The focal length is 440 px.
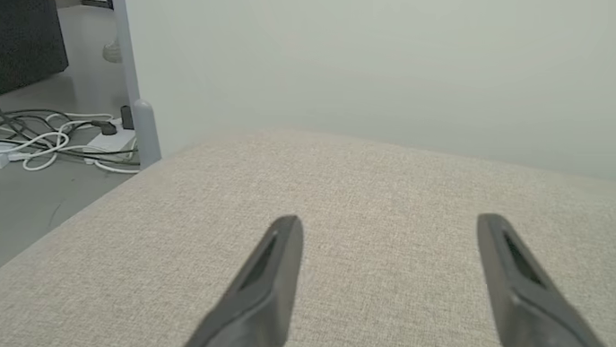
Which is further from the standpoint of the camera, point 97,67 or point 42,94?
point 97,67

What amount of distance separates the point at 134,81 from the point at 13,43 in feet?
3.34

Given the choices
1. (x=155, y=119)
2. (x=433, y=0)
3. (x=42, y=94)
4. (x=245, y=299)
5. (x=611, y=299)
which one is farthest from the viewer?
(x=42, y=94)

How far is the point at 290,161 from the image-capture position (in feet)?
1.49

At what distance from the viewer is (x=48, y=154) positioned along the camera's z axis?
132.1 centimetres

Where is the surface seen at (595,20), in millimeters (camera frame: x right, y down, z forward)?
(428, -235, 598)

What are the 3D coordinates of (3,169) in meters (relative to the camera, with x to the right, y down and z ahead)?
(-0.762, -0.006, 1.266)

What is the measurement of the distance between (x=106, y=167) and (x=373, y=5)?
875mm

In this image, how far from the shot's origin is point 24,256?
0.36 meters

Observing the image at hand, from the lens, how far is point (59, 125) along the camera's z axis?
148.0cm

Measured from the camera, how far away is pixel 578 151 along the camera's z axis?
0.68 meters

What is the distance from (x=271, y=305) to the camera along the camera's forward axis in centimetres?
7.9

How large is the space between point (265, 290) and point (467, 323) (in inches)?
8.05

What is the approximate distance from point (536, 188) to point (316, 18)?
0.49m

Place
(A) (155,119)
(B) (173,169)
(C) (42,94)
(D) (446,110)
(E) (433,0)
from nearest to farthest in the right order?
1. (B) (173,169)
2. (E) (433,0)
3. (D) (446,110)
4. (A) (155,119)
5. (C) (42,94)

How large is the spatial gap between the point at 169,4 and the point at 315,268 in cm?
69.9

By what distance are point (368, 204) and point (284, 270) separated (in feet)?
0.94

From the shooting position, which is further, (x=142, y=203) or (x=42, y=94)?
(x=42, y=94)

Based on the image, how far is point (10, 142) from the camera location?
4.335 feet

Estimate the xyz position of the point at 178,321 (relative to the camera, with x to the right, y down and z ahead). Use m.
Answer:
(-0.072, 0.085, 0.265)

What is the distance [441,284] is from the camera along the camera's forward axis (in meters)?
0.28

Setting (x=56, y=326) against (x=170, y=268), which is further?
(x=170, y=268)

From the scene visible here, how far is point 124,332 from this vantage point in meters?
0.26
